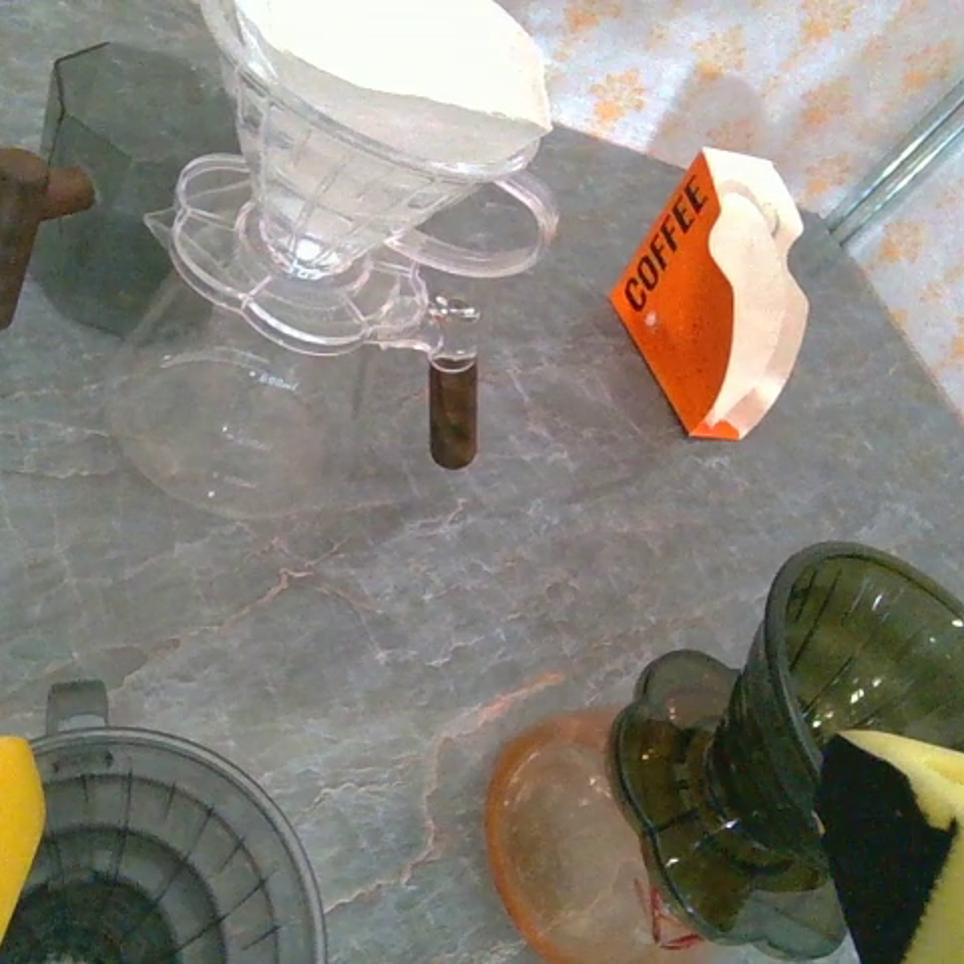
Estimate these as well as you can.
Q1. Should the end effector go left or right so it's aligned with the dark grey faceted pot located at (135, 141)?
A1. Easy: left.

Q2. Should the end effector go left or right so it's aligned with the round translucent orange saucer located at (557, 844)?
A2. Easy: right.

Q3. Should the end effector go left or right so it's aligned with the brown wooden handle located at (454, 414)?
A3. Easy: right.

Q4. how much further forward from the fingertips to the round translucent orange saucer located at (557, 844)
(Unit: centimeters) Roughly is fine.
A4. Roughly 15cm.

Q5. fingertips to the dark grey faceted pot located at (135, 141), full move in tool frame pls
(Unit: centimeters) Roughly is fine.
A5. It's 12cm left, 6cm up and 27cm forward.

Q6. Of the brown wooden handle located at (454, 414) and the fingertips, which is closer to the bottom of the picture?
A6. The fingertips are closer to the bottom edge than the brown wooden handle located at (454, 414).

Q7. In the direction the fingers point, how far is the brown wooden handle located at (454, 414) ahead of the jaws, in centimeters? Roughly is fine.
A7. Looks like 25cm.

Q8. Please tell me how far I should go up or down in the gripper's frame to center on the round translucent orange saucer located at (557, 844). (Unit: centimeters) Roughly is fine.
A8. Go 20cm down.

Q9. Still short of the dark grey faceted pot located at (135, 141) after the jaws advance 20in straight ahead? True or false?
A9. false

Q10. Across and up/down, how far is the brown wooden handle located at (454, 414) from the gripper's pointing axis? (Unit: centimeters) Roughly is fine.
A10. Move 1cm right and 5cm down.

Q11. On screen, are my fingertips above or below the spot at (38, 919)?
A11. The fingertips appear above the spot at (38, 919) in the photo.

